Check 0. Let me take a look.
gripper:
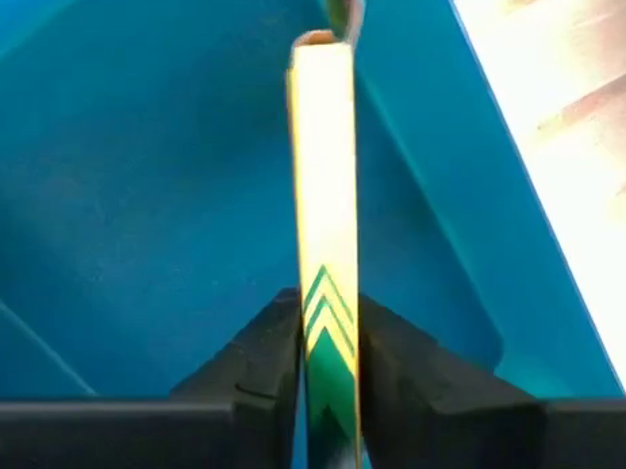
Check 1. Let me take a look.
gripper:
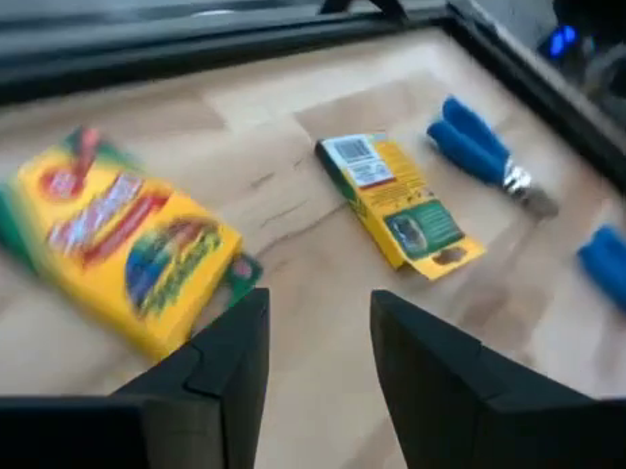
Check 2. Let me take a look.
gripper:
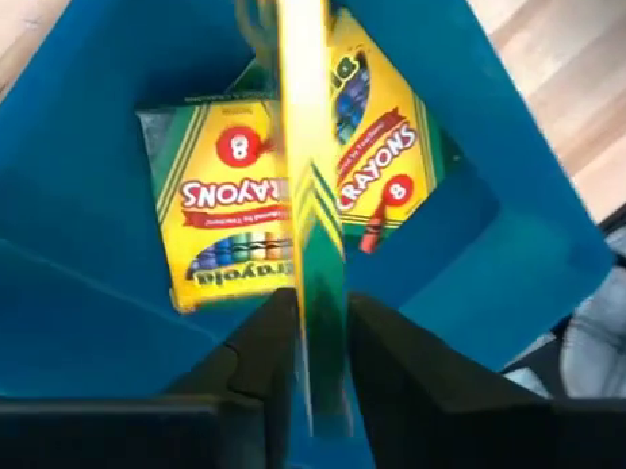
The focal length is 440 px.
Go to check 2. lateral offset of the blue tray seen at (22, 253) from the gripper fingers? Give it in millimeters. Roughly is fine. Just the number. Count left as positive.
122

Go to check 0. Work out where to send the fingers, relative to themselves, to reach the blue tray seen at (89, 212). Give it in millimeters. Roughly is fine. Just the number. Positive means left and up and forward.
84, 4, 64

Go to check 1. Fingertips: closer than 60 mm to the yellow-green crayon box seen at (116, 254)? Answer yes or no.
no

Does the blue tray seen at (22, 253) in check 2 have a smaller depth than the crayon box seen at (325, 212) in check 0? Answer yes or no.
no

